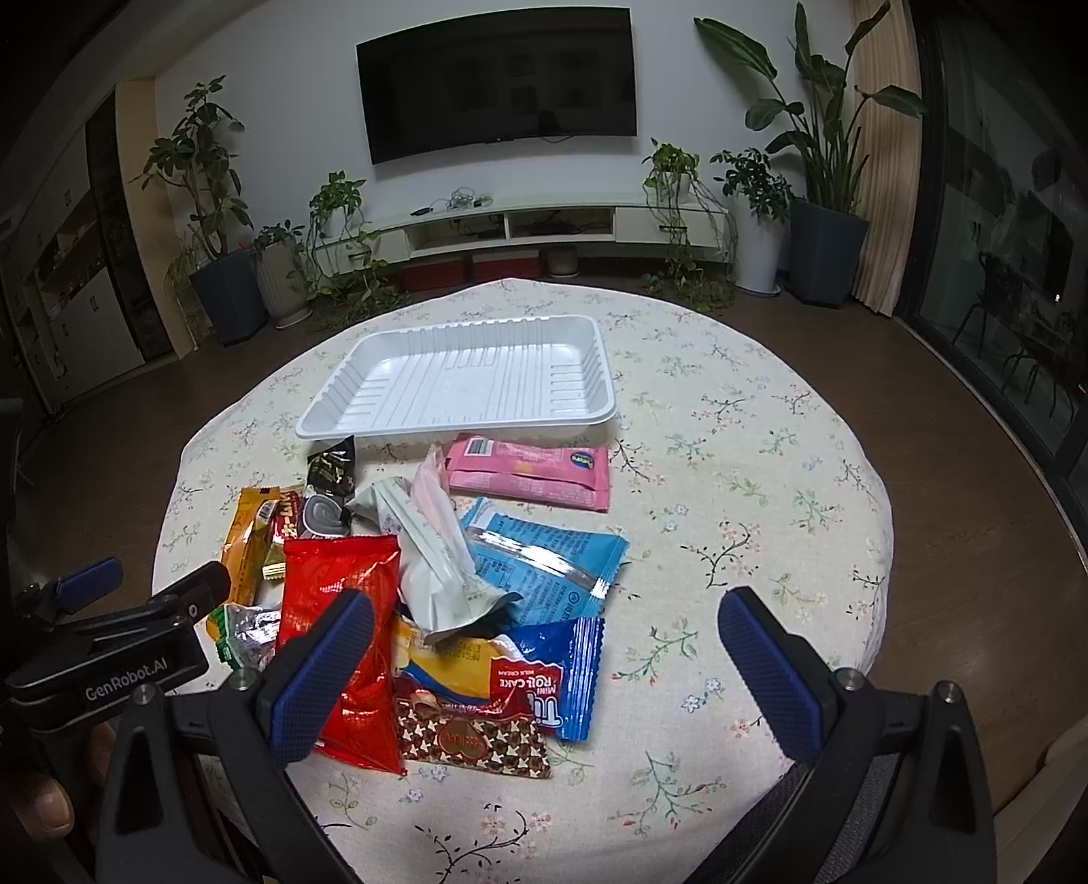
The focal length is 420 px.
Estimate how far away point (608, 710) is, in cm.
18.0
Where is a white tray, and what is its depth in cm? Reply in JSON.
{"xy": [534, 369], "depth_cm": 41.5}
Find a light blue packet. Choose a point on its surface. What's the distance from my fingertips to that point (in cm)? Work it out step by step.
Where the fingertips would meet: at (549, 587), depth ≈ 12.9 cm
Light blue packet: at (561, 572), depth ≈ 21.5 cm
Ahead = object depth - fingertip depth = 21.5 - 12.9 = 8.6 cm
Right of the fingertips ≈ 0.7 cm
Down from the fingertips ≈ 1.6 cm
Total distance = sqrt(ahead^2 + right^2 + down^2) = sqrt(8.6^2 + 0.7^2 + 1.6^2) = 8.8 cm
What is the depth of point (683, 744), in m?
0.162
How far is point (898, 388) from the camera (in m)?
1.223
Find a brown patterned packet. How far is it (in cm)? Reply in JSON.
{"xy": [436, 735], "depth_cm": 16.6}
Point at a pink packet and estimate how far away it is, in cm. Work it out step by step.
Position in the image: (568, 477)
Edges: (526, 500), (530, 445)
Span in the image = sqrt((530 - 526)^2 + (500 - 445)^2) = 55 px
True span ≈ 3.8 cm
Depth = focal length * true span / span in the image = 420 * 3.8 / 55 = 29.0 cm
